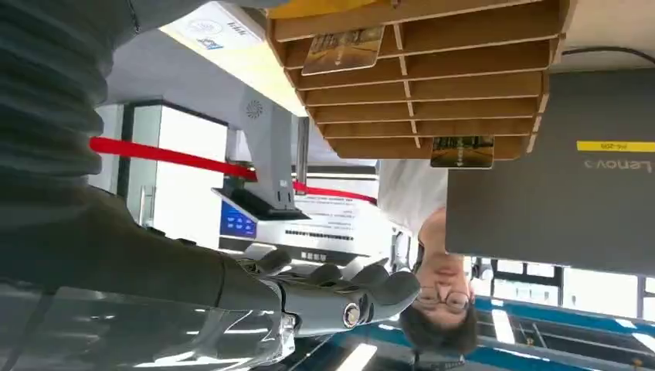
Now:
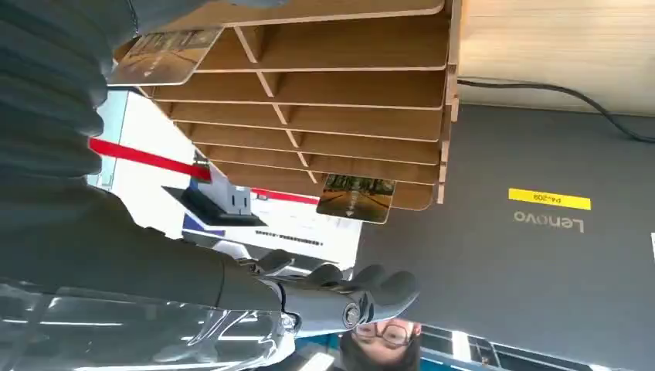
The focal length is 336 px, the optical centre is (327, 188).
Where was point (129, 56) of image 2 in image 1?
[312, 53]
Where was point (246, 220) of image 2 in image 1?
[291, 214]
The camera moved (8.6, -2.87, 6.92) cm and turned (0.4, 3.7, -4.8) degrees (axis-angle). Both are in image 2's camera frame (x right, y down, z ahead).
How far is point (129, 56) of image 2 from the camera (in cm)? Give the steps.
Match in image 1: (312, 53)
Lens distortion: small
With the camera's turn undone = (312, 53) rotated by (-0.4, -3.7, 4.8) degrees = (302, 54)
Shift in x = 302 − 129 = 173 px
Pixels from centre = 302 − 327 = -25 px
Depth = (focal length × move right − pixels from centre × move ahead) / shift = (336 × 8.6 − (-25) × 6.92) / 173 = (2889.6 − (-173)) / 173 = 3062.6 / 173 = 17.7 cm
